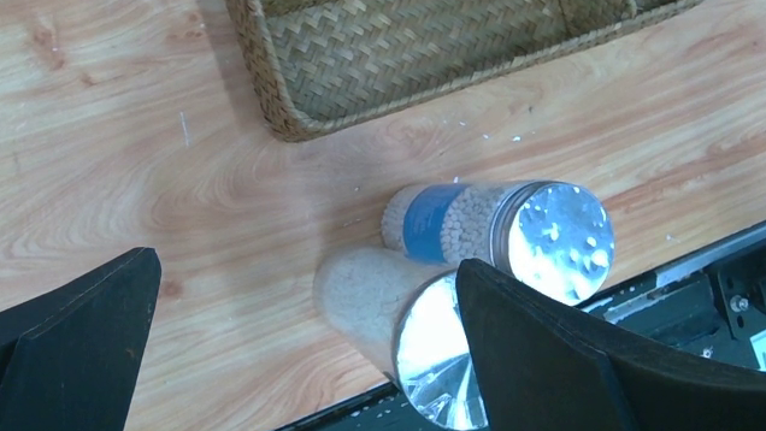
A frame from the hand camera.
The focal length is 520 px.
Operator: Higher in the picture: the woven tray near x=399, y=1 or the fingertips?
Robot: the woven tray near x=399, y=1
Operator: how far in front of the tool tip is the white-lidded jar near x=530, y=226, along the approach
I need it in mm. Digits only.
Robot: 56
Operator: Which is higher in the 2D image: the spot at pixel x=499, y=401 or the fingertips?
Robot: the fingertips
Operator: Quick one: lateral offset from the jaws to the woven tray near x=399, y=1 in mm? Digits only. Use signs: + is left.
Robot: -61
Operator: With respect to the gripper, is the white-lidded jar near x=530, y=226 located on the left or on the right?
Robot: right
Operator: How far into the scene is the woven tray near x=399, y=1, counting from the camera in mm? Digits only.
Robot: 370
